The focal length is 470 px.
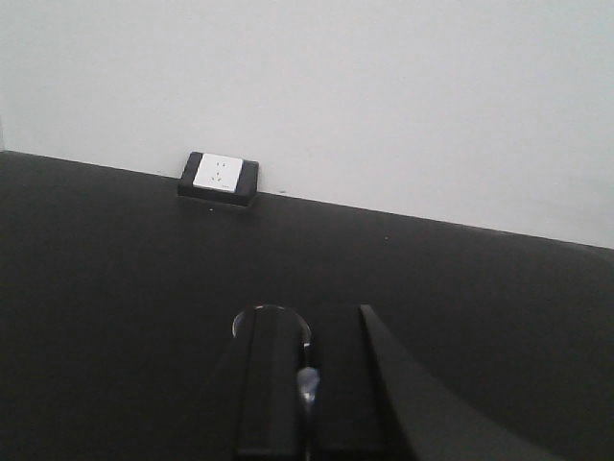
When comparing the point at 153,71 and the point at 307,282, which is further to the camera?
the point at 153,71

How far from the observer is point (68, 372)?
0.488 metres

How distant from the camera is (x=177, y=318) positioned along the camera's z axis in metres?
0.589

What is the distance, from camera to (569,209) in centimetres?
96.5

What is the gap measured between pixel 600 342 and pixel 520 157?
1.268 feet

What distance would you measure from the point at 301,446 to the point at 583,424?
57.5cm

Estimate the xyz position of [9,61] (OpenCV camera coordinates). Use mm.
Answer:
(-596, -309, 942)

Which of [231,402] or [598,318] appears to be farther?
[598,318]

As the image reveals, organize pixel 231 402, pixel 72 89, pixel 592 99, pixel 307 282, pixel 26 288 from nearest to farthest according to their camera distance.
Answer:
1. pixel 231 402
2. pixel 26 288
3. pixel 307 282
4. pixel 592 99
5. pixel 72 89

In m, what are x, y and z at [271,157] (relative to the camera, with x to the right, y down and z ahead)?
(-0.076, -0.122, 0.976)

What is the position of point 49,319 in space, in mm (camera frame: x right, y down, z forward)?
(-304, 120, 557)

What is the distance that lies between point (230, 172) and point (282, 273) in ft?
1.050

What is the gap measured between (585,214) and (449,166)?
0.967 feet

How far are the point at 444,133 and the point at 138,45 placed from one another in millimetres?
612

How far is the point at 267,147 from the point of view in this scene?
0.967 meters

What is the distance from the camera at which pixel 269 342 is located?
0.100 metres

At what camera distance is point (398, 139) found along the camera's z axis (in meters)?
0.935

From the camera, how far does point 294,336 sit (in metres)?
0.103

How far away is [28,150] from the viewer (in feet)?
3.339

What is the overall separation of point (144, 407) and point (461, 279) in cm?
52.5

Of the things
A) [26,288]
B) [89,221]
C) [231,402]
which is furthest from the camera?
[89,221]

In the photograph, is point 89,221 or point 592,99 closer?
point 89,221

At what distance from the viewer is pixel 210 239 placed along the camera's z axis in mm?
784
